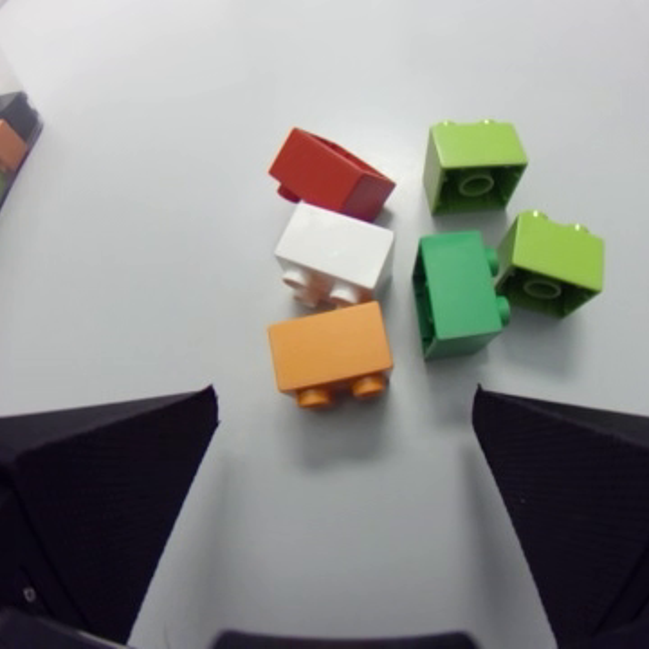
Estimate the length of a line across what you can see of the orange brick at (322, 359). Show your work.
Actual span ~ 3.1 cm
Edges: (276, 370), (388, 345)
Apparent span = sqrt((388 - 276)**2 + (370 - 345)**2) = 115 px
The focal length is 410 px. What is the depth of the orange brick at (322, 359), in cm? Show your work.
Distance from the camera = focal length * actual span / apparent span = 410 * 3.1 / 115 = 11.1 cm
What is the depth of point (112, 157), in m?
0.18
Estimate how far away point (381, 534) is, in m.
0.12
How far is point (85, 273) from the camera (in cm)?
15.9
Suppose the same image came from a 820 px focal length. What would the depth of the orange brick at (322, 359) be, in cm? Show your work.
Distance from the camera = focal length * actual span / apparent span = 820 * 3.1 / 115 = 22.1 cm
